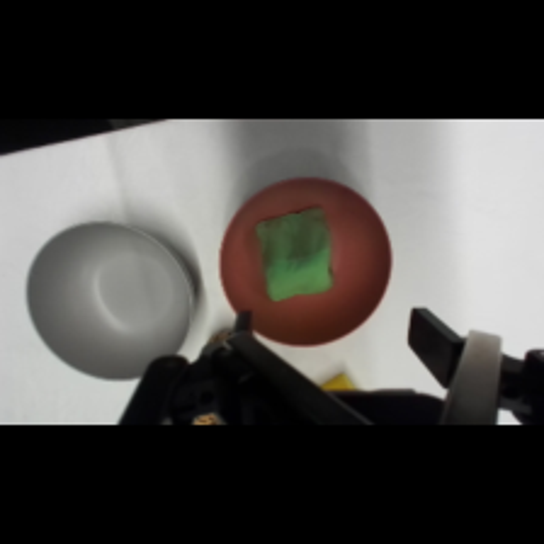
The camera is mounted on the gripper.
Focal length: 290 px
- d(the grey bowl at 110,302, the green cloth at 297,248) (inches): 9.4
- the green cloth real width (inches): 2.9
